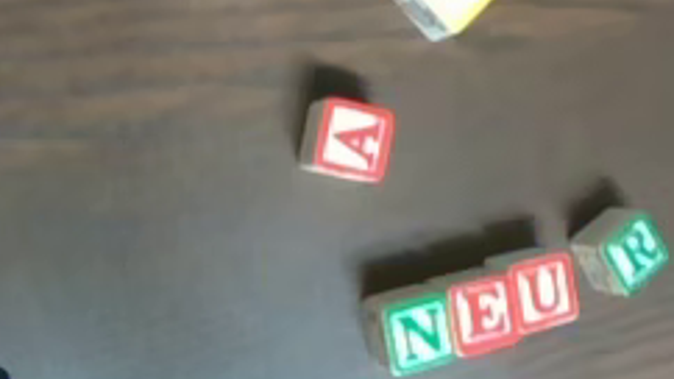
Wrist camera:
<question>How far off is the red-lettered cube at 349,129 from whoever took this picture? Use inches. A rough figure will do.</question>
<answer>15 inches</answer>
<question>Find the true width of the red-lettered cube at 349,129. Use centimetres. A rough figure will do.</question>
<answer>4 centimetres</answer>
